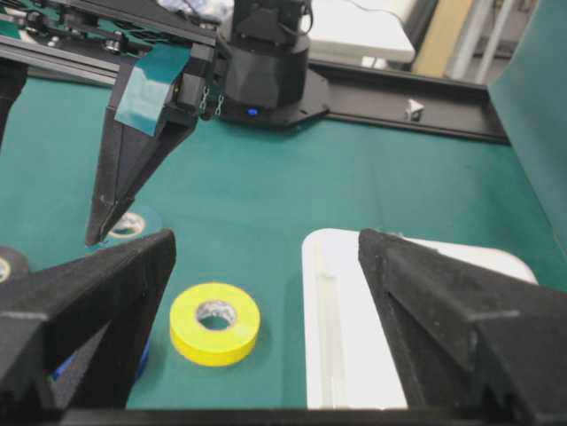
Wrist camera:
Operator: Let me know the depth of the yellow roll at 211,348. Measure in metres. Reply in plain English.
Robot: The camera is separated from the yellow roll at 211,348 by 0.439 m.
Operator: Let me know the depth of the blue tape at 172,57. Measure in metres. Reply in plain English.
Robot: The camera is separated from the blue tape at 172,57 by 0.285 m.
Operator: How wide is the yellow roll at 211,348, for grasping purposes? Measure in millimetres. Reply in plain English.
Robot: The breadth of the yellow roll at 211,348 is about 70 mm.
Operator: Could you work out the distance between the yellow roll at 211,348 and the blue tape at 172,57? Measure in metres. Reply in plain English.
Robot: Measured point to point, the yellow roll at 211,348 and the blue tape at 172,57 are 0.236 m apart.
